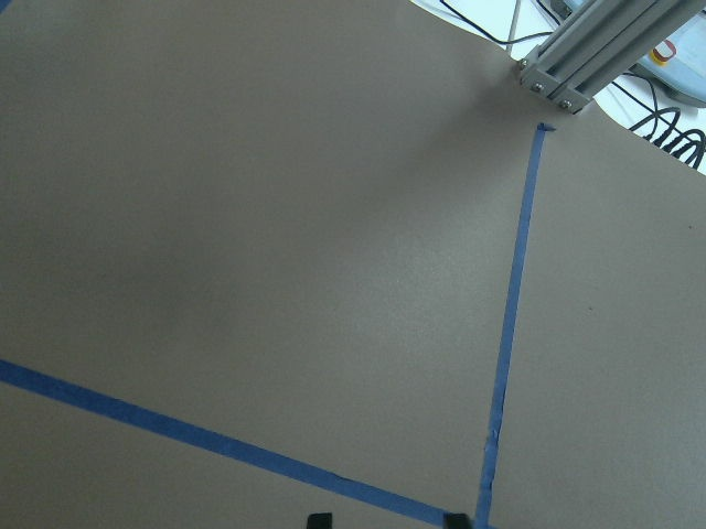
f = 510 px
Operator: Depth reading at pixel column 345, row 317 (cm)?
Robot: 33.3 centimetres
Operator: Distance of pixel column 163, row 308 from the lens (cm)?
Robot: 29.5 centimetres
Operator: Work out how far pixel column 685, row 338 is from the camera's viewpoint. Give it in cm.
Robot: 44.3 centimetres
